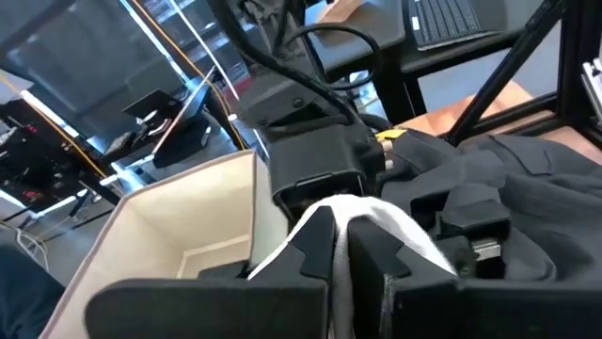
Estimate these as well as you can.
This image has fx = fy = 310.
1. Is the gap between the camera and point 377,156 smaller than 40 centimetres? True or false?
True.
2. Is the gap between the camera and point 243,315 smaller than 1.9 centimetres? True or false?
False.
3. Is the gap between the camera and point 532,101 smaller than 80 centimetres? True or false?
True.
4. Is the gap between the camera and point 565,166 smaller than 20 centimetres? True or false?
False.
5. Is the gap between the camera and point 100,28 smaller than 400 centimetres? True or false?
True.
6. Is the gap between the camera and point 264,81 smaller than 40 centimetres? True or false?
True.
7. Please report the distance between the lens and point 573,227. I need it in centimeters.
31.1
